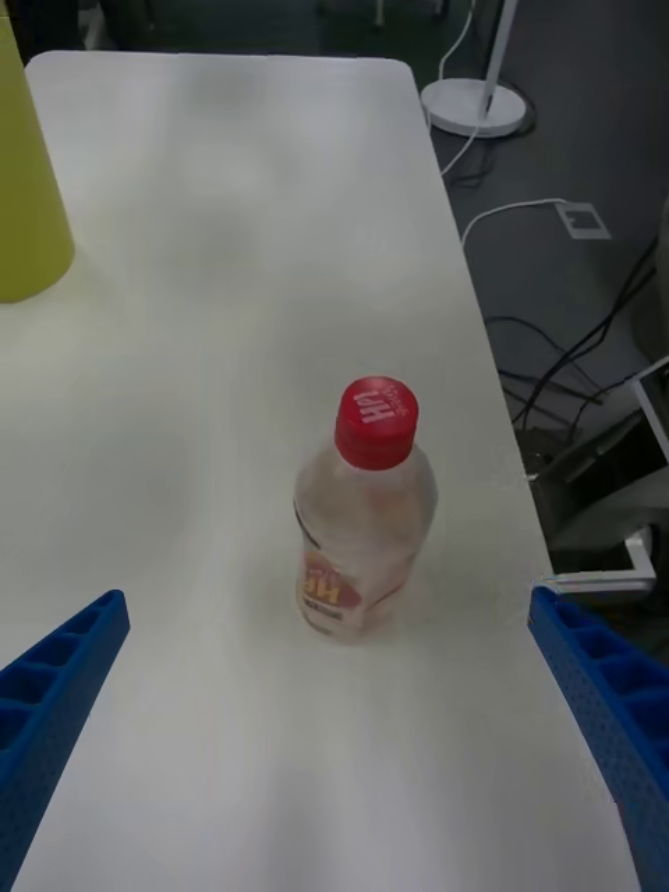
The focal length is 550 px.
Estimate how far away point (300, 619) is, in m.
0.371
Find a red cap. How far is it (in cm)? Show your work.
Position in the image: (377, 423)
Edge pixels: (367, 469), (385, 378)
Apparent span = √((385 - 367)² + (469 - 378)²) = 93 px
Physical span ≈ 3.6 cm
Depth = focal length · physical span / apparent span = 550 · 3.6 / 93 = 21.3 cm
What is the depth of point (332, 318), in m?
0.542
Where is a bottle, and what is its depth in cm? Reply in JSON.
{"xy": [363, 512], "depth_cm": 22.9}
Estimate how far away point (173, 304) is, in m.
0.545
